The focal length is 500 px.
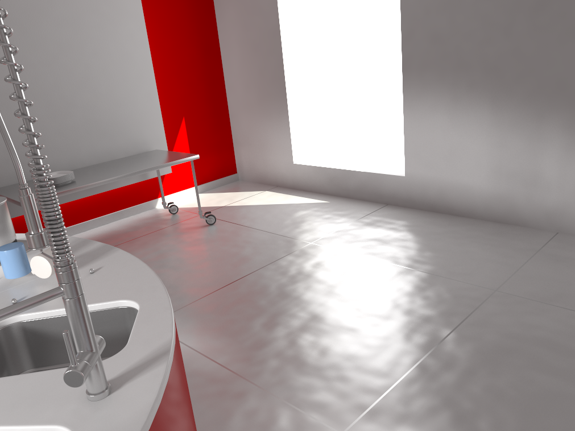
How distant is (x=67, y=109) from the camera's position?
14.4 ft

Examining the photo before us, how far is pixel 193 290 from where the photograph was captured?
3.47 meters

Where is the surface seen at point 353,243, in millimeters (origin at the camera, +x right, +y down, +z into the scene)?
(521, 222, 3983)

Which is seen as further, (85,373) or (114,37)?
(114,37)

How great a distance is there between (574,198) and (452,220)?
92cm

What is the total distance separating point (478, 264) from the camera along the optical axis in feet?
11.2

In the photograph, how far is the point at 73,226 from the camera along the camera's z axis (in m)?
4.89

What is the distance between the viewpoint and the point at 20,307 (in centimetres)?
91

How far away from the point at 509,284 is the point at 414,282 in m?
0.57

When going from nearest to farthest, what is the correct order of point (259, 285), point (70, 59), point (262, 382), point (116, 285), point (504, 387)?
point (116, 285)
point (504, 387)
point (262, 382)
point (259, 285)
point (70, 59)

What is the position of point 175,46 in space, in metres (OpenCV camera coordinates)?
(-1.20, -1.80, 5.40)

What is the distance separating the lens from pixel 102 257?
181 cm

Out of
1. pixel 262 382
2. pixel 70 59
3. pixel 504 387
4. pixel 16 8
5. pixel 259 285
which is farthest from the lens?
pixel 70 59

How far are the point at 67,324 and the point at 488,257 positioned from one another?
2881 millimetres

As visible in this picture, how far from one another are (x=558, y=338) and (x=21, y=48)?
431 cm

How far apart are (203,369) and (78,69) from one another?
10.2ft

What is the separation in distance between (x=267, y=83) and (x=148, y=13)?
1389 mm

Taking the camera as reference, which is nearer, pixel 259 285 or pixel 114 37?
pixel 259 285

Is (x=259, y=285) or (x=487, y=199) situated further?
(x=487, y=199)

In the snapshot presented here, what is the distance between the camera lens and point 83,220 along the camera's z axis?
16.3ft

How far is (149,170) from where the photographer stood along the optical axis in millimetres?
4211

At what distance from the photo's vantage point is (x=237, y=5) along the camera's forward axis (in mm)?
5418

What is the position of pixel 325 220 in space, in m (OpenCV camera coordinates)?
(0.34, 0.05, 4.56)
